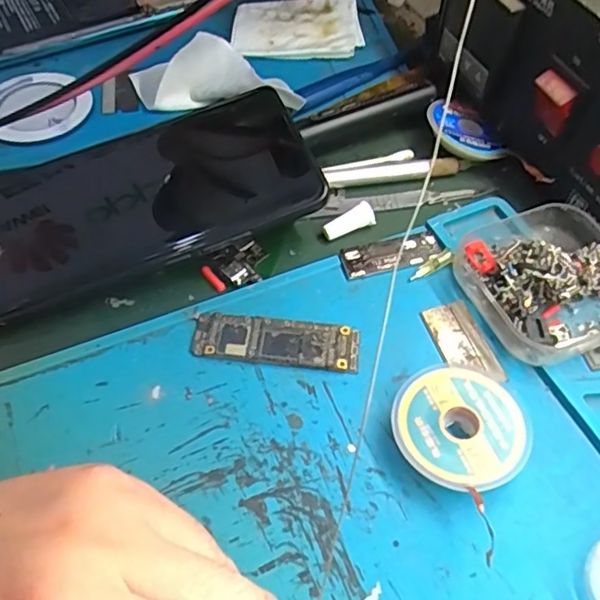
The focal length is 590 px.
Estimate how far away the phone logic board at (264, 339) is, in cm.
23.0
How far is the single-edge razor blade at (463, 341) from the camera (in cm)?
23.0
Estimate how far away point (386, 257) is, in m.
0.25
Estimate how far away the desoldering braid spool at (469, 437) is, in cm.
20.5
